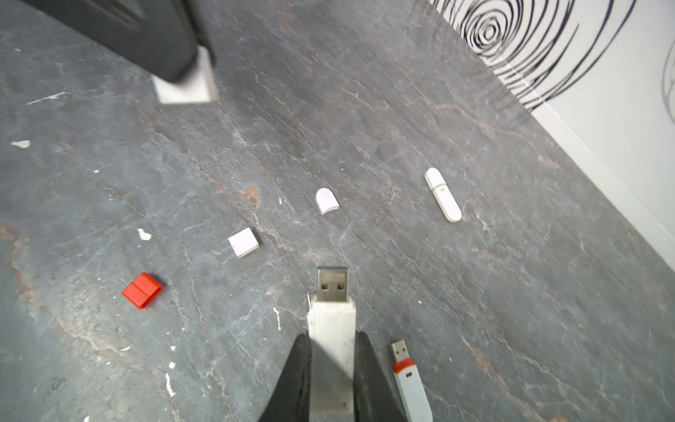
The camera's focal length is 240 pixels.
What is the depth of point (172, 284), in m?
0.171
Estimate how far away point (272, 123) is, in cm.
24.5
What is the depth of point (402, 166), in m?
0.264
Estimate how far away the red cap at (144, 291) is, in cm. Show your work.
Physical size ~ 1.8 cm
Edges: (133, 280), (152, 300)
Size in the image = sqrt((152 - 133)**2 + (300 - 280)**2) = 28 px
Depth = focal length * physical size / size in the image = 240 * 1.8 / 28 = 15.4 cm
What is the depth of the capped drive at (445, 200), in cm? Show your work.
Physical size ~ 6.1 cm
Edges: (428, 168), (457, 221)
Size in the image = sqrt((457 - 428)**2 + (221 - 168)**2) = 60 px
Depth = focal length * physical size / size in the image = 240 * 6.1 / 60 = 24.4 cm
